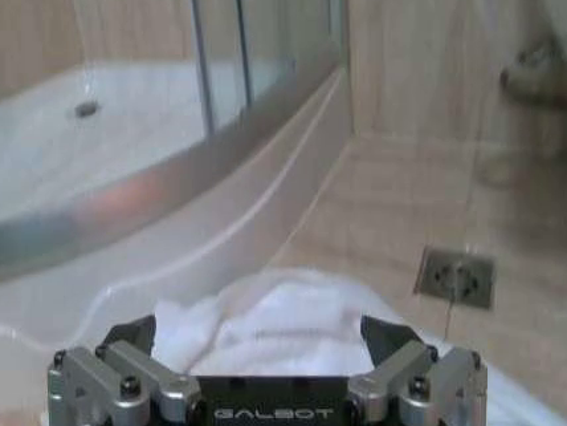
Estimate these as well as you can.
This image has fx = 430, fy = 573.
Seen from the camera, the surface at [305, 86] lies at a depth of 33 inches.
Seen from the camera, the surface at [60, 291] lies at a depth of 21 inches.
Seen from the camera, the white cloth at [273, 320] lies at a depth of 21 inches.
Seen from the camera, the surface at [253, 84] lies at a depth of 27 inches.
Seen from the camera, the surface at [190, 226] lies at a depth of 24 inches.
